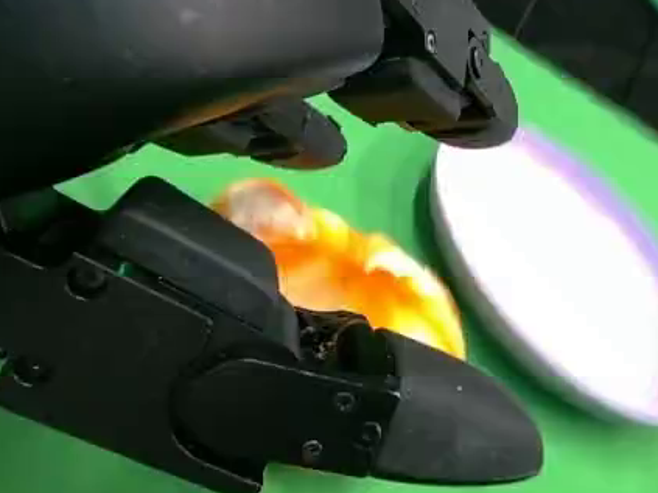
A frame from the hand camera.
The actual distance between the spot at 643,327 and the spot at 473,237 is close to 12.6cm.
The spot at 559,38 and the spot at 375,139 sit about 77.1cm from each other.
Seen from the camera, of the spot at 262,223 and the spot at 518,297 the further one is the spot at 518,297.
